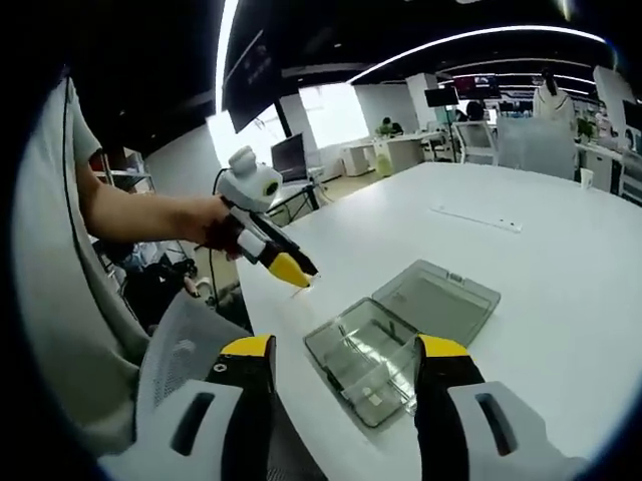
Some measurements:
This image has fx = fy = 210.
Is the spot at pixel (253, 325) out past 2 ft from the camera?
No.
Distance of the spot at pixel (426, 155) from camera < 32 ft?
Yes.
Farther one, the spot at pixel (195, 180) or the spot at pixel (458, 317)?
The spot at pixel (195, 180) is more distant.
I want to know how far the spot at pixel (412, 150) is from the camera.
Its depth is about 13.0 ft.
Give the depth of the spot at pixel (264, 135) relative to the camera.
About 12.1 ft from the camera.
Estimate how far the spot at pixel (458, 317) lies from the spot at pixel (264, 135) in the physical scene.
~14.6 ft
